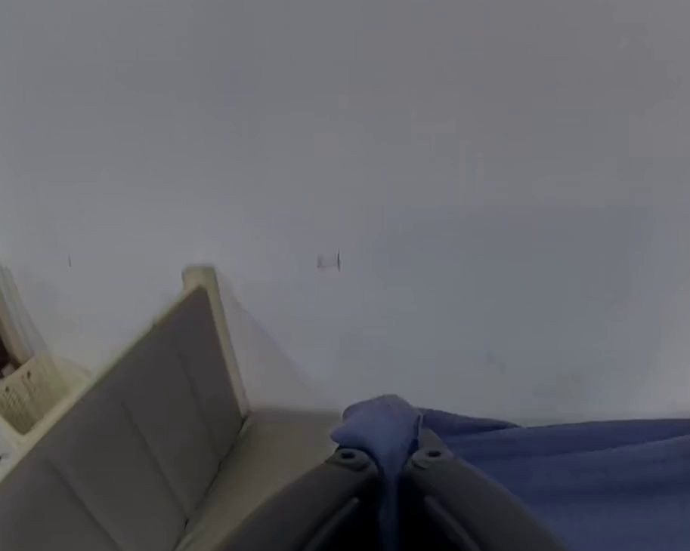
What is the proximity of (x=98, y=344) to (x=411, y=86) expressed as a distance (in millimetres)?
1049

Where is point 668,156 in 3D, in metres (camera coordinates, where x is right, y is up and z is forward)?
(0.549, 0.201, 0.575)

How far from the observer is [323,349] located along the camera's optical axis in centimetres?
90.8

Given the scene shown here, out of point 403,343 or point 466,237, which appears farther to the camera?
point 403,343

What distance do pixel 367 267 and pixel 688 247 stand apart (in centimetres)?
62.2

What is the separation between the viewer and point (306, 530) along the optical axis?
0.232ft

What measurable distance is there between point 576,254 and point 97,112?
1.00 metres

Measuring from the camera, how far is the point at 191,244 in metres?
0.87

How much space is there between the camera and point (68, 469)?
0.47 m

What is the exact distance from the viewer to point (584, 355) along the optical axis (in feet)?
2.54

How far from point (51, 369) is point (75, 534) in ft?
3.06

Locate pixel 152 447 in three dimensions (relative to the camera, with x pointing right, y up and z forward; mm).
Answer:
(-325, -288, 643)

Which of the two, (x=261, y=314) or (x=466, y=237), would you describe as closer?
(x=466, y=237)

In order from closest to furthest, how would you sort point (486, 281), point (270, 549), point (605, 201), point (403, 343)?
point (270, 549) → point (605, 201) → point (486, 281) → point (403, 343)

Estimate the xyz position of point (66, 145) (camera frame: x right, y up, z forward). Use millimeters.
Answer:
(-656, 291, 843)

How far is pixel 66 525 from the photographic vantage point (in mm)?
441

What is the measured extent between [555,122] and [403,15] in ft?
0.99

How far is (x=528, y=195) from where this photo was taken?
26.47 inches

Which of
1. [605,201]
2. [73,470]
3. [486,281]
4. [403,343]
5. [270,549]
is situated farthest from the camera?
[403,343]

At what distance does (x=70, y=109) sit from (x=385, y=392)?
0.95 meters

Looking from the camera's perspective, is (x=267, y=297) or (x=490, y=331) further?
(x=267, y=297)

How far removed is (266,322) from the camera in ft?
2.99

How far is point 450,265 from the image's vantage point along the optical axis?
762 mm
